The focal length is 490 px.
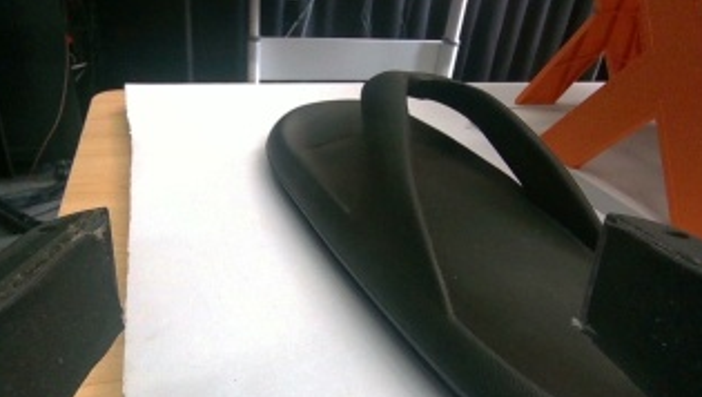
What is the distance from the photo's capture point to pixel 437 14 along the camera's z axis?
1.956 meters

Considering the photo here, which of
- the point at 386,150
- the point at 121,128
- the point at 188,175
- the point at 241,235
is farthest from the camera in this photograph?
the point at 121,128

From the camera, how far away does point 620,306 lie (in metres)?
0.089

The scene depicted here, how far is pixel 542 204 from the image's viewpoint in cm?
24.4

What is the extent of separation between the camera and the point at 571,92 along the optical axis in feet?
1.525

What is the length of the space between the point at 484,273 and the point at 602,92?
0.156m

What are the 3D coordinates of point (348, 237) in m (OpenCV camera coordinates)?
(-0.001, 0.016, 0.202)

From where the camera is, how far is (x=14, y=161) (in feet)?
4.197

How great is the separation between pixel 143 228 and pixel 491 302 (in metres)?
0.159

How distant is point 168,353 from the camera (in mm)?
162

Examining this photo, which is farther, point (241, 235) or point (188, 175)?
point (188, 175)

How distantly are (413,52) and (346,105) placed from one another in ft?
4.834

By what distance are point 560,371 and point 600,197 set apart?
0.566 ft

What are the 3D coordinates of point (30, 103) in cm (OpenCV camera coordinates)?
(-86.9, -25.7, 123.5)

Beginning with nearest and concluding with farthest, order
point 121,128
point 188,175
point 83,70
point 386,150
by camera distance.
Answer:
point 386,150 < point 188,175 < point 121,128 < point 83,70

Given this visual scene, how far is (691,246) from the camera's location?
3.23 inches

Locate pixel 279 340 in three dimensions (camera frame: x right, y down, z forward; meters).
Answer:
(-0.026, 0.052, 0.174)

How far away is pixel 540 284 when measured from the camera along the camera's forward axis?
19.5 cm

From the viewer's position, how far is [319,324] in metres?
0.184

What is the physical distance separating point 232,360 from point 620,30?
0.408m

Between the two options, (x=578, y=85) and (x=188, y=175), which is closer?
(x=188, y=175)

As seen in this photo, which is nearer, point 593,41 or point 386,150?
point 386,150

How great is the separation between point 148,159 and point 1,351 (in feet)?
0.821
